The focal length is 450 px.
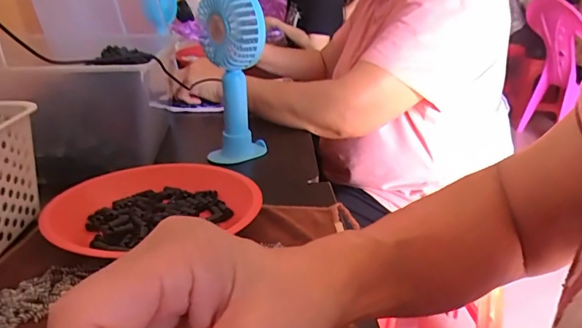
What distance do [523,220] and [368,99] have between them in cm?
42.5

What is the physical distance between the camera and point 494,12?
31.05 inches

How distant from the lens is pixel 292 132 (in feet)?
2.392

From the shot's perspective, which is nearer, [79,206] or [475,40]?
[79,206]

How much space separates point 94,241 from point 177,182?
0.128 m

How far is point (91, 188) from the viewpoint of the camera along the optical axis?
1.581ft

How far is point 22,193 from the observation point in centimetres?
42.9

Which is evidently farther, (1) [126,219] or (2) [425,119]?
(2) [425,119]

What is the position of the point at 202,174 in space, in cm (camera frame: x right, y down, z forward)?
(-9.9, 1.2, 50.2)

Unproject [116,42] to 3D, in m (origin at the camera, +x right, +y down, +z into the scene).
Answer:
(-0.333, -0.231, 0.861)

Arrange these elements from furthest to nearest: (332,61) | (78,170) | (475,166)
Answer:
(332,61) → (475,166) → (78,170)

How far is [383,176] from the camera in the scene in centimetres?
87.1

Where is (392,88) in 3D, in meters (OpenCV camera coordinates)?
(0.164, -0.122, 0.731)

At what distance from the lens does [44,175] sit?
21.62 inches

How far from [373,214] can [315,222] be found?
43.1 cm

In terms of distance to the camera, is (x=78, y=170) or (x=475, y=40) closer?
(x=78, y=170)

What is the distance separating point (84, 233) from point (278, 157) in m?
0.363

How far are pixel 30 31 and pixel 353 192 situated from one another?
678 mm

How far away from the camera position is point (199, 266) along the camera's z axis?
0.507 ft

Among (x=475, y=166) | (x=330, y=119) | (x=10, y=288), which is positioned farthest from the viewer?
(x=475, y=166)

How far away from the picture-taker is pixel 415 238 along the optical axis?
0.261m

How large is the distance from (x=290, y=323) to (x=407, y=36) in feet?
2.126

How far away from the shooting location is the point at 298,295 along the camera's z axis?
0.171 m
